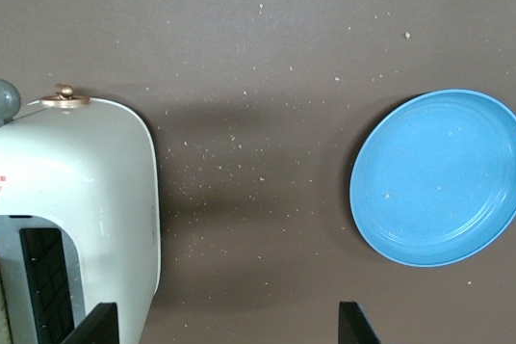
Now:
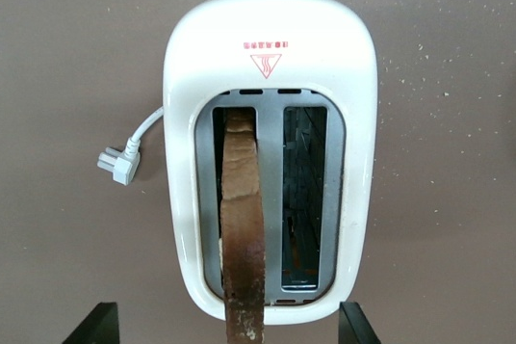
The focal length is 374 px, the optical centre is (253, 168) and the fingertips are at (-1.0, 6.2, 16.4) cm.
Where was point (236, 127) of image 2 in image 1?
out of view
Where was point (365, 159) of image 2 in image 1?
[100, 273]
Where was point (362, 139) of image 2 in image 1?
[93, 257]
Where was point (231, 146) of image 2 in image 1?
out of view
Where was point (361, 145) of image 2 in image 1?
[93, 262]
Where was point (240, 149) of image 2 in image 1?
out of view
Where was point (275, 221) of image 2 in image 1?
[28, 330]
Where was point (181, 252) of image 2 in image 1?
out of view
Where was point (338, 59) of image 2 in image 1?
[57, 191]
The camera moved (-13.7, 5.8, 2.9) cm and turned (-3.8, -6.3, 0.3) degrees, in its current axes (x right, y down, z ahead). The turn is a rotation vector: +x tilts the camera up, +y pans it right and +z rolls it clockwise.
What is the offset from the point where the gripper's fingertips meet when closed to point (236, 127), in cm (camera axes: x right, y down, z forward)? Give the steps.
Match in image 1: out of view, so can't triangulate
Estimated depth ≈ 23.5 cm
Right of the camera = (x - centre x) × depth / focal length = (236 - 253) × 23.5 / 374 = -1.1 cm
Down from the camera = (y - centre y) × depth / focal length = (127 - 168) × 23.5 / 374 = -2.6 cm
Offset = (right, down, depth) - fingertips = (-1.1, -2.6, 23.5) - (-1.0, 6.2, 16.4) = (-0.1, -8.8, 7.1) cm
Between the fingers? no
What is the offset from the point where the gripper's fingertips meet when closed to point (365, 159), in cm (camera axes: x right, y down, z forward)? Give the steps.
Match in image 1: (100, 273)
Lens distortion: small
With the camera's turn undone = (100, 273) rotated by (3.8, 6.3, -0.3) degrees = (149, 244)
Parallax in x = 149 - 365 = -216 px
Pixels from centre = 149 - 253 = -104 px
Depth = (focal length × move right - pixels from centre × move ahead) / parallax = (374 × (-13.7) - (-104) × 2.9) / (-216) = (-5123.8 - (-301.6)) / (-216) = -4822.2 / (-216) = 22.3 cm
Right of the camera = (x - centre x) × depth / focal length = (365 - 253) × 22.3 / 374 = 6.7 cm
Down from the camera = (y - centre y) × depth / focal length = (159 - 168) × 22.3 / 374 = -0.5 cm
Offset = (right, down, depth) - fingertips = (6.7, -0.5, 22.3) - (-1.0, 6.2, 16.4) = (7.7, -6.7, 5.9) cm
Between the fingers? no
